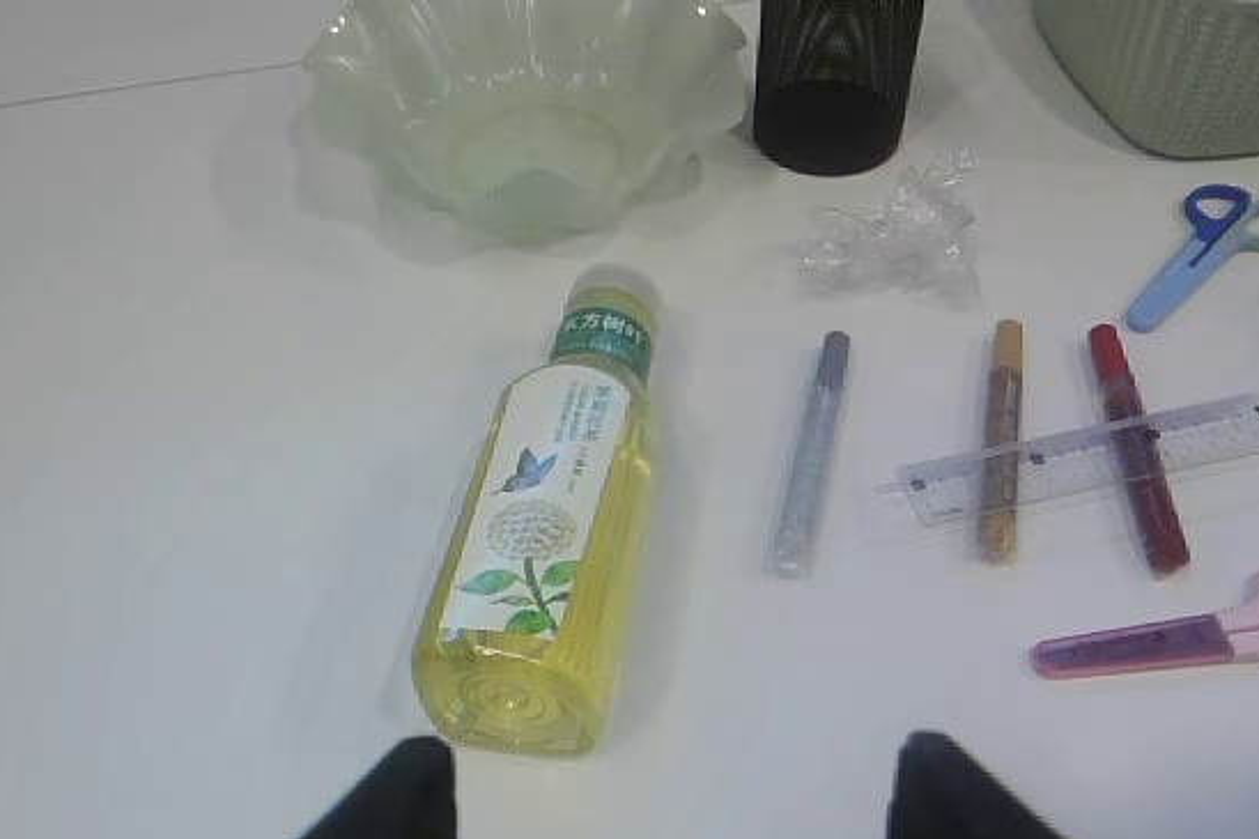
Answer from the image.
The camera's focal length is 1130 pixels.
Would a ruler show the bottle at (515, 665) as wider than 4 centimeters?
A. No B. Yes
B
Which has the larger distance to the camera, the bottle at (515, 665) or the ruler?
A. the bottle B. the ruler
B
